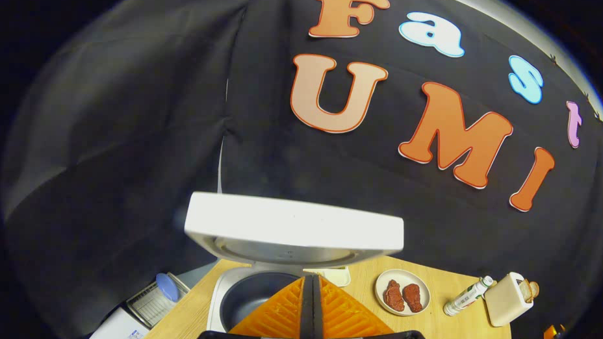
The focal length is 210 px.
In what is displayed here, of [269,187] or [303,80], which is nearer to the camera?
[303,80]

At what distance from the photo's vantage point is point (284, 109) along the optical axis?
2.614ft

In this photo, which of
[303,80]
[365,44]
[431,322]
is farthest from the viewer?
[303,80]

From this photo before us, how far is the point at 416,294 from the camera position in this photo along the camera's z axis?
45.3 centimetres

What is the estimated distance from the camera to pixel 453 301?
0.38 meters

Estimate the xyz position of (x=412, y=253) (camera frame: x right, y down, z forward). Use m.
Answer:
(0.445, 0.370, 0.678)

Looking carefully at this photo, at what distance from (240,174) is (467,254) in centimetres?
110.3

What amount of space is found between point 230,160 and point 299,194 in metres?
0.40

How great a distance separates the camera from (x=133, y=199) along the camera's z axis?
52.9cm

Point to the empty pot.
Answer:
[249, 293]

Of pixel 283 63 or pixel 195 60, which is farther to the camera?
pixel 283 63

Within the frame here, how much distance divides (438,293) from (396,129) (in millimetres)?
660

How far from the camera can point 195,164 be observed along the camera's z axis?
2.695 feet

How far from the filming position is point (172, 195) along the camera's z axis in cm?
72.5

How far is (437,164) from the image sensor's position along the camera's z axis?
0.57 meters

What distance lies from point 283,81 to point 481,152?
776mm

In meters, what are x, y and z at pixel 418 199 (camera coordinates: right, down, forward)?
(0.406, 0.109, 0.634)

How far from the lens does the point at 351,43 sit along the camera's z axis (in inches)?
22.92
